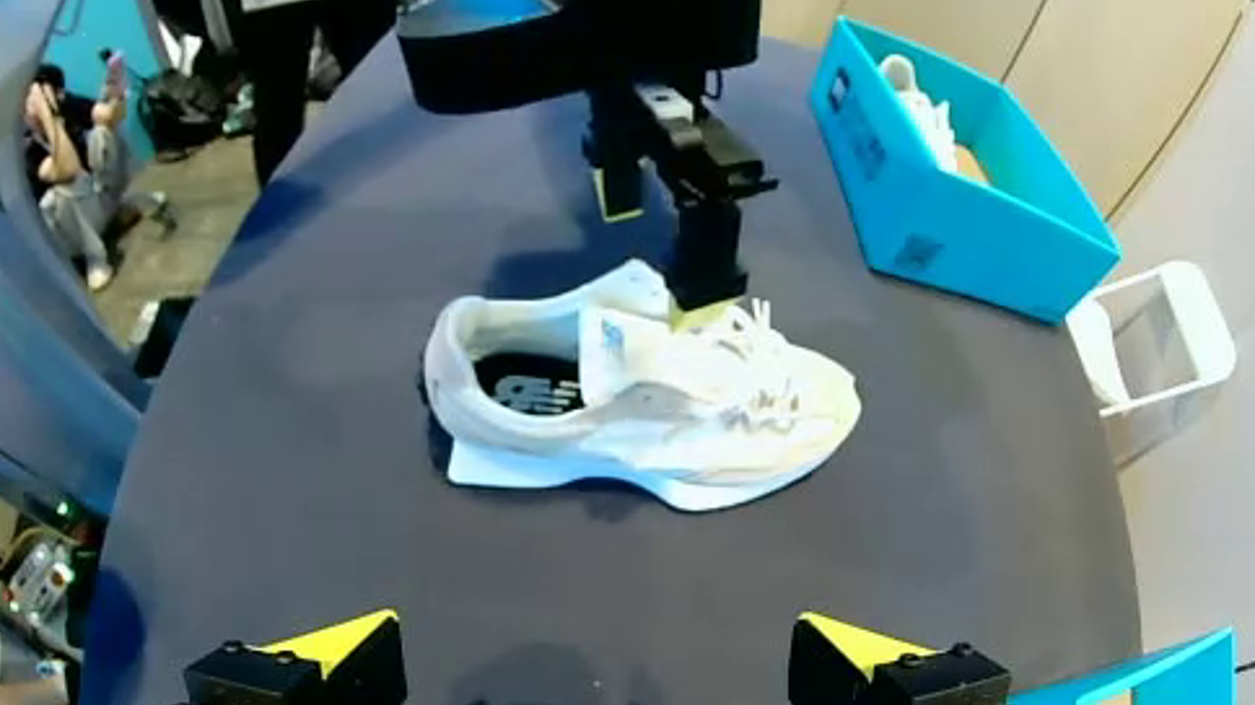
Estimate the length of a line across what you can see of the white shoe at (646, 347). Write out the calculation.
Real size ≈ 12.4 cm
Edges: (631, 482), (655, 274)
Size in the image = √((655 − 631)² + (482 − 274)²) = 209 px
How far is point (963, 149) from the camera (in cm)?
63.8
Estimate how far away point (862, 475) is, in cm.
38.2
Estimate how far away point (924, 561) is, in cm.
35.4
